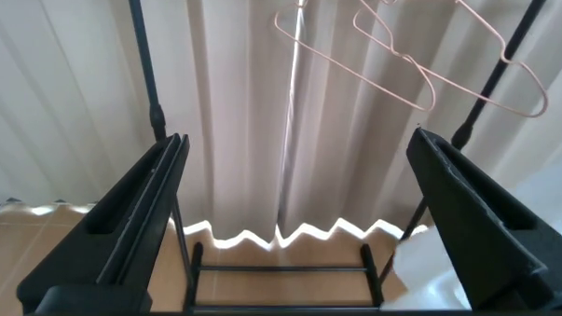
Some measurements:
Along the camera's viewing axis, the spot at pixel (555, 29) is 0.842 metres out.
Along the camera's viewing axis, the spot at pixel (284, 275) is 1.295 metres out.
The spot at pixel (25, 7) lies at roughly 0.777 metres from the camera.
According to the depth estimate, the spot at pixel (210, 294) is 1.211 metres from the camera.
